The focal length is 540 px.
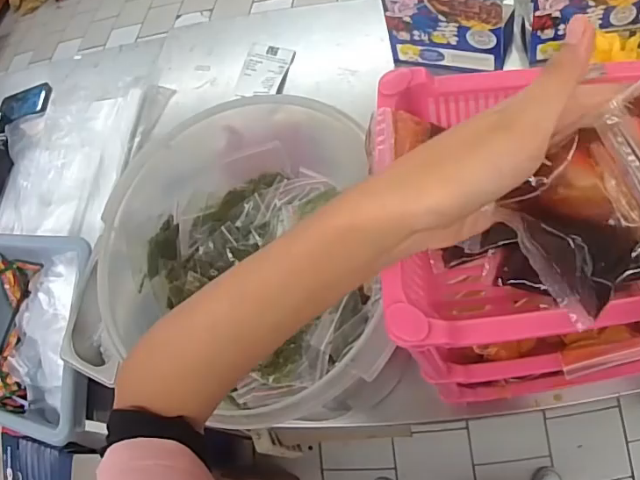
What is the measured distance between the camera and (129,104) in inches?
35.90

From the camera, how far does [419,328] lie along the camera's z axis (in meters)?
0.287

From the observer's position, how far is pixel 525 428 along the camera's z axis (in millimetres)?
1279

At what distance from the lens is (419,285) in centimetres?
35.0

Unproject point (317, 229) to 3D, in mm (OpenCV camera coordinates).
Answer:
(-1, -5, 236)

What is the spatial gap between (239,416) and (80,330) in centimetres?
38.1

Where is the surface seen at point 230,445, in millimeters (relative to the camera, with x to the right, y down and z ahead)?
(-300, 587, 1491)

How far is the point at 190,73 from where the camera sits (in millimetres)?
938

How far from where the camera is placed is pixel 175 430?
29.9 cm

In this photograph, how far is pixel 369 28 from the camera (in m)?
0.872

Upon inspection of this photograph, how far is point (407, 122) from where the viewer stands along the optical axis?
1.129ft

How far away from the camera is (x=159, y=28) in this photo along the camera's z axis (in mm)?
2356

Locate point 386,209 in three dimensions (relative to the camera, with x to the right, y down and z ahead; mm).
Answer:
(27, -13, 220)

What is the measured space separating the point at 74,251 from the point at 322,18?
1.880 ft
